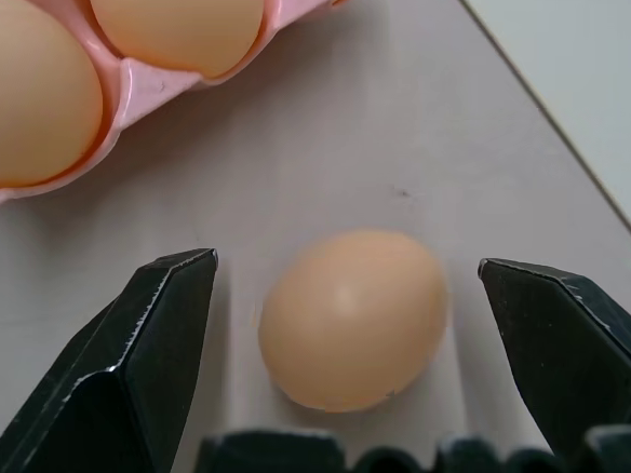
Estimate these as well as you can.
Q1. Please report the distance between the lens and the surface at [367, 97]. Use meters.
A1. 0.137

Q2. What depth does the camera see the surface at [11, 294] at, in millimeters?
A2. 100

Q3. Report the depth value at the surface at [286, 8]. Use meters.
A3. 0.111

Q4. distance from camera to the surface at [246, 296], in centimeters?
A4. 11.0

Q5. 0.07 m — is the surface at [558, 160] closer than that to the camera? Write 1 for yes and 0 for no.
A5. 0

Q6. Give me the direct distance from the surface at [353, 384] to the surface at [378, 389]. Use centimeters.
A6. 0.6

